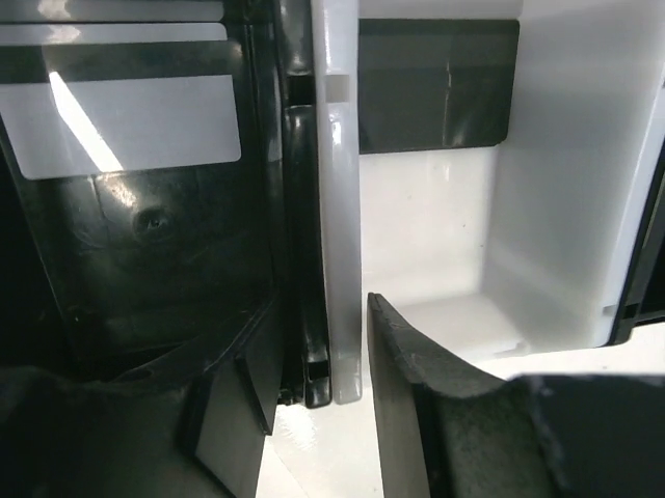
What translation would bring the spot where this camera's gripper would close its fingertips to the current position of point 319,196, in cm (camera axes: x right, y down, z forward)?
(-0.1, -3.3, -2.8)

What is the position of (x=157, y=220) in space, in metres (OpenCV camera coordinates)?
(-0.078, -0.014, 0.175)

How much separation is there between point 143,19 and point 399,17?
0.329 ft

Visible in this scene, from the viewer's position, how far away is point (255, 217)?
0.187 meters

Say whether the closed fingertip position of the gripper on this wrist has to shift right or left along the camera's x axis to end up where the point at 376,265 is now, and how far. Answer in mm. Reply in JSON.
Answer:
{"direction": "right", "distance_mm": 25}

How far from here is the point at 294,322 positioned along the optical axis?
133 millimetres

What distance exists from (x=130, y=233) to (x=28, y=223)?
38mm

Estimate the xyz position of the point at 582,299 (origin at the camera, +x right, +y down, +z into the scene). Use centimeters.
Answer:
(10.4, 2.0, 17.1)

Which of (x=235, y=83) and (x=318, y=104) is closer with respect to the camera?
(x=318, y=104)

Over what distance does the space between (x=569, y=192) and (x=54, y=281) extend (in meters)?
0.224

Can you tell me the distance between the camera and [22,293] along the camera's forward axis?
0.161m

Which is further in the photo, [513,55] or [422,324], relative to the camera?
[422,324]

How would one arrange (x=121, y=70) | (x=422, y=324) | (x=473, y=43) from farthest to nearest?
1. (x=422, y=324)
2. (x=473, y=43)
3. (x=121, y=70)

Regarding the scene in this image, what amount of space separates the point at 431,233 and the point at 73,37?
0.577 ft

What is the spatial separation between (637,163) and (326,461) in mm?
240

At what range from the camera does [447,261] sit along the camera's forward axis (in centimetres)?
22.6

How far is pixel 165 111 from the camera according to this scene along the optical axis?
163 millimetres

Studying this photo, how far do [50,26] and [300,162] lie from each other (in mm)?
107

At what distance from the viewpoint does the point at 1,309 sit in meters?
0.151

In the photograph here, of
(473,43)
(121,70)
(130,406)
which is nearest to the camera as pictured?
(130,406)

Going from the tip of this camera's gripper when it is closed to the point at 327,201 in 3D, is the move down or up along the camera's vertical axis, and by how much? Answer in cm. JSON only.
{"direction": "up", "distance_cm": 3.1}

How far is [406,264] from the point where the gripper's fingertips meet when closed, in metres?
0.082

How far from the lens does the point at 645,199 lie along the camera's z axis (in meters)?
0.148

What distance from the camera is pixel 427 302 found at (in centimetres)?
23.5

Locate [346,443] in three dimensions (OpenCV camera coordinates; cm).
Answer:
(0.6, 12.5, 26.6)

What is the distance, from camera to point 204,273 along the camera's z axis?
0.185 metres
